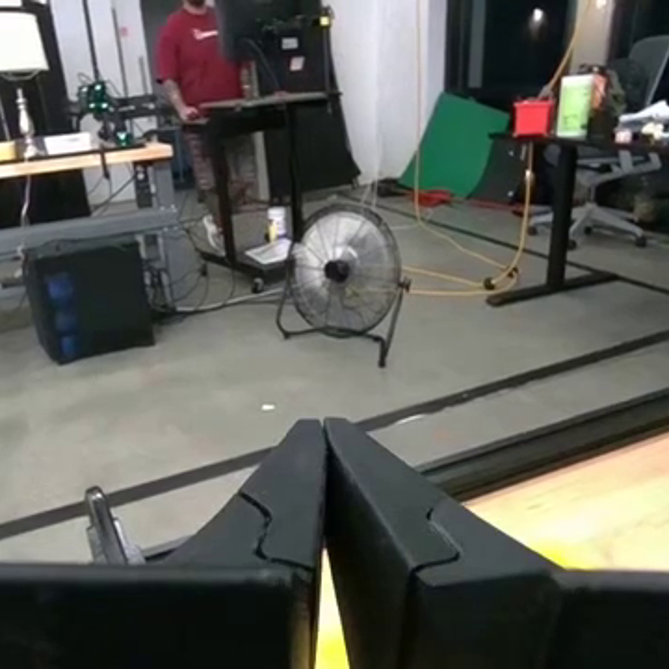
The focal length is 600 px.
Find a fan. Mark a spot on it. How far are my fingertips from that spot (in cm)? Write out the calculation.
Where the fingertips would meet: at (317, 446), depth ≈ 11.0 cm
Fan: at (344, 279), depth ≈ 232.1 cm
Forward = object depth − fingertip depth = 232.1 − 11.0 = 221.1 cm
Right of the fingertips ≈ 30.9 cm
Down from the fingertips ≈ -25.6 cm
Total distance = √(forward² + right² + down²) = √(221.1² + 30.9² + (-25.6)²) = 224.7 cm
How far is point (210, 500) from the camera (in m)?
1.66
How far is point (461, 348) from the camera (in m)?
2.37
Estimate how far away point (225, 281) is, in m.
3.36
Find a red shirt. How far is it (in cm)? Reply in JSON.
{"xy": [192, 64], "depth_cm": 299.3}
